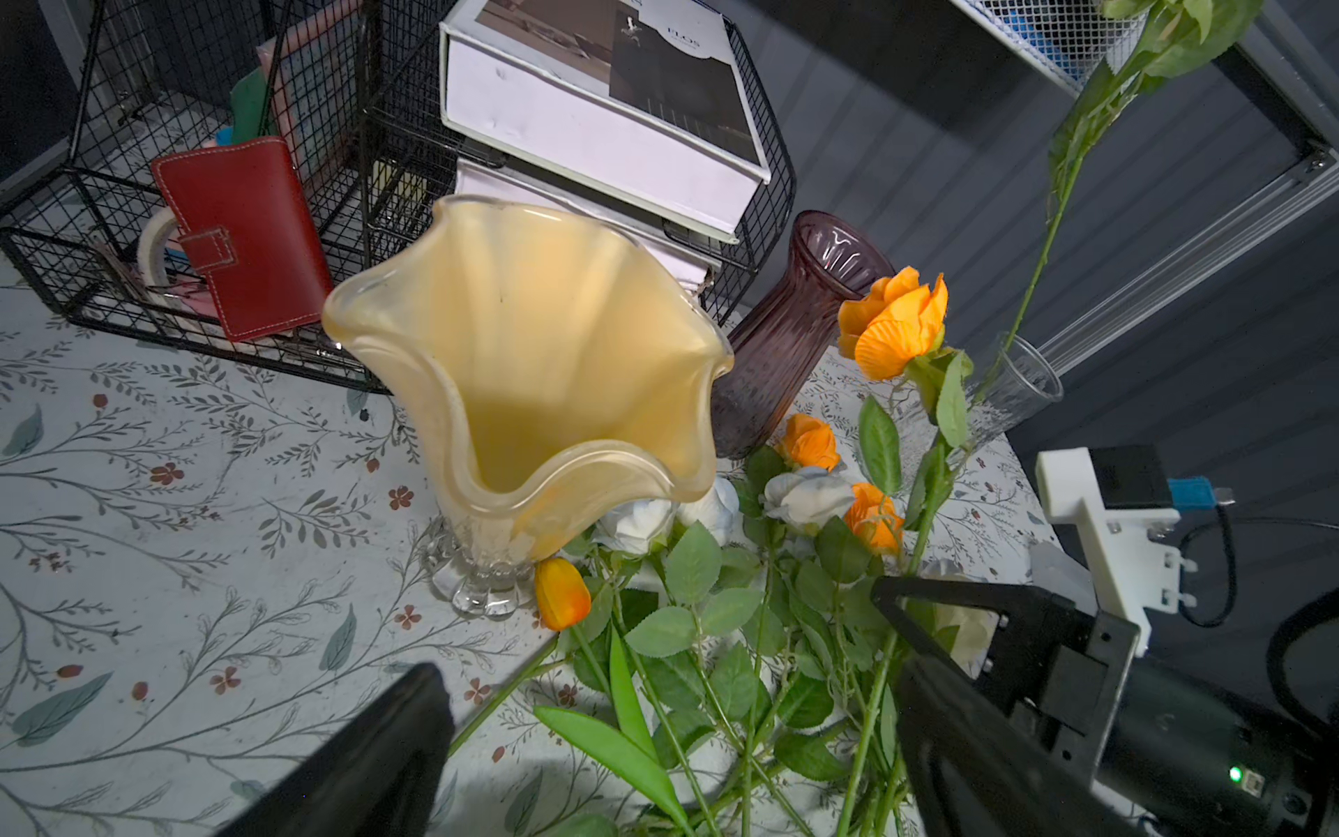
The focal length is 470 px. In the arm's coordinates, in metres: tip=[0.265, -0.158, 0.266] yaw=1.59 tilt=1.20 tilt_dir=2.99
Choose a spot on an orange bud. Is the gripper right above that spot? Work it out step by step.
Orange bud: pixel (560, 585)
Spot straight below the gripper: (494, 783)
Error right in the picture: about 0.015 m
Error up in the picture: about 0.098 m
Picture right, in the arm's axes = (cos(yaw), sin(yaw)) = (cos(1.59), sin(1.59)) = (-0.019, 1.000)
Picture up, in the arm's axes = (-sin(yaw), cos(yaw)) = (-1.000, -0.019)
Move = error right * picture right + error up * picture up = 0.015 * (-0.019, 1.000) + 0.098 * (-1.000, -0.019) = (-0.098, 0.013) m
Goal = tip + move = (0.265, -0.158) + (-0.098, 0.013) = (0.167, -0.145) m
Length of the move = sqrt((-0.098)^2 + 0.013^2) = 0.099 m
Lined up (within 0.02 m)? 0.099 >= 0.02, so no
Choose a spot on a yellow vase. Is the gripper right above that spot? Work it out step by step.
Yellow vase: pixel (551, 358)
Spot straight below the gripper: (494, 783)
Error right in the picture: about -0.030 m (measured in the arm's xy plane; from this camera angle, the point appears right of the landing spot)
Error up in the picture: about 0.162 m
Picture right, in the arm's axes = (cos(yaw), sin(yaw)) = (cos(1.59), sin(1.59)) = (-0.019, 1.000)
Picture up, in the arm's axes = (-sin(yaw), cos(yaw)) = (-1.000, -0.019)
Move = error right * picture right + error up * picture up = -0.030 * (-0.019, 1.000) + 0.162 * (-1.000, -0.019) = (-0.161, -0.033) m
Goal = tip + move = (0.265, -0.158) + (-0.161, -0.033) = (0.104, -0.191) m
Length of the move = sqrt((-0.161)^2 + (-0.033)^2) = 0.164 m
Lined up (within 0.02 m)? 0.164 >= 0.02, so no
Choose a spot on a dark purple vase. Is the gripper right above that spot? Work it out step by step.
Dark purple vase: pixel (783, 335)
Spot straight below the gripper: (494, 783)
Error right in the picture: about 0.147 m
Error up in the picture: about 0.272 m
Picture right, in the arm's axes = (cos(yaw), sin(yaw)) = (cos(1.59), sin(1.59)) = (-0.019, 1.000)
Picture up, in the arm's axes = (-sin(yaw), cos(yaw)) = (-1.000, -0.019)
Move = error right * picture right + error up * picture up = 0.147 * (-0.019, 1.000) + 0.272 * (-1.000, -0.019) = (-0.275, 0.142) m
Goal = tip + move = (0.265, -0.158) + (-0.275, 0.142) = (-0.010, -0.016) m
Length of the move = sqrt((-0.275)^2 + 0.142^2) = 0.309 m
Lined up (within 0.02 m)? 0.309 >= 0.02, so no
